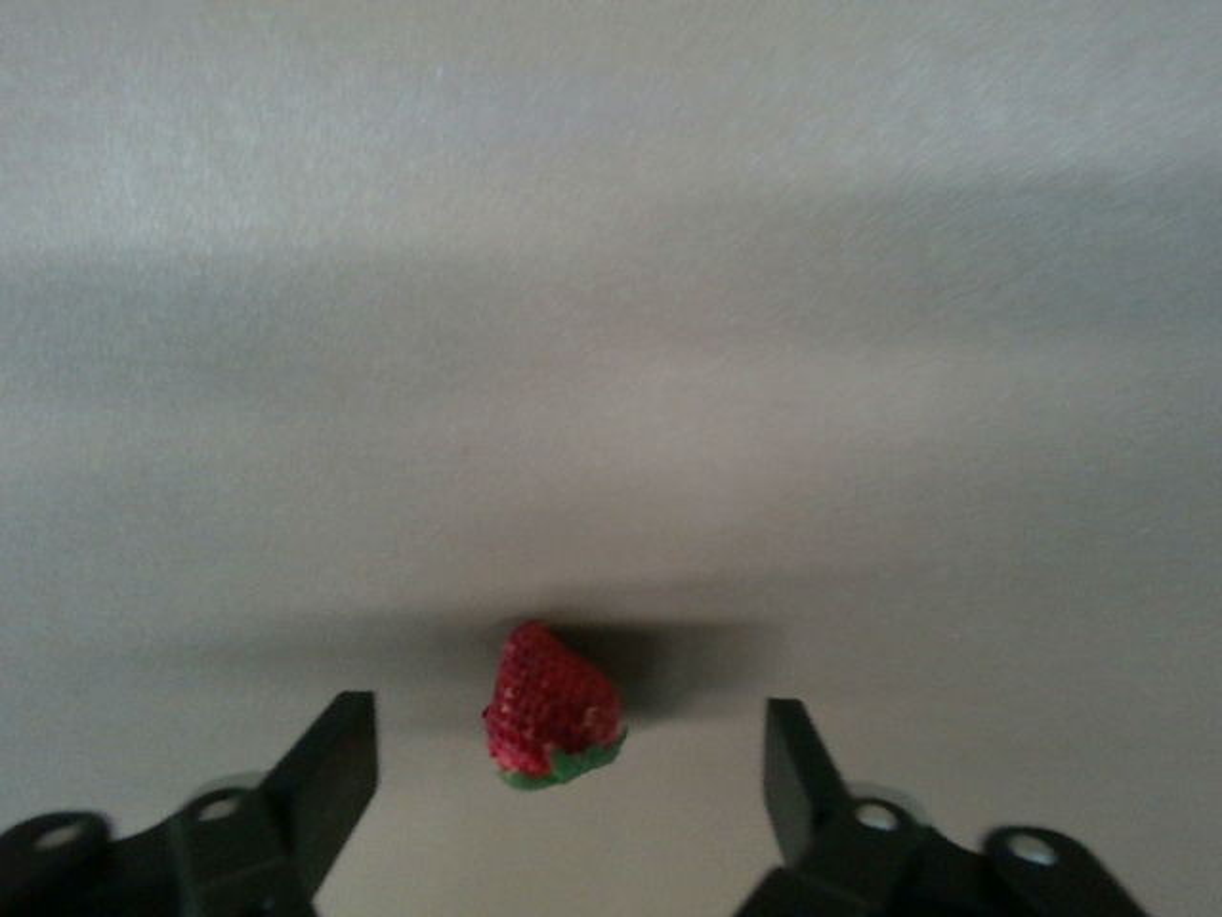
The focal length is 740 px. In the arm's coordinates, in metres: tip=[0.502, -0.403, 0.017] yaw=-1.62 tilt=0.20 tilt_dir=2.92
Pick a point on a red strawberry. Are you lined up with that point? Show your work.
Red strawberry: at (554, 711)
Where the gripper would land: (570, 746)
Gap right in the picture ≈ -0.002 m
Gap up in the picture ≈ 0.010 m
Picture right, in the arm's axes = (cos(yaw), sin(yaw)) = (cos(-1.62), sin(-1.62)) = (-0.049, -0.999)
Picture up, in the arm's axes = (-sin(yaw), cos(yaw)) = (0.999, -0.049)
Move = gap right * picture right + gap up * picture up = -0.002 * (-0.049, -0.999) + 0.010 * (0.999, -0.049) = (0.010, 0.002) m
Target = tip + move = (0.502, -0.403) + (0.010, 0.002) = (0.512, -0.401) m
Distance to move = sqrt(0.010^2 + 0.002^2) = 0.010 m
Lined up (within 0.02 m)? 0.010 < 0.02, so yes
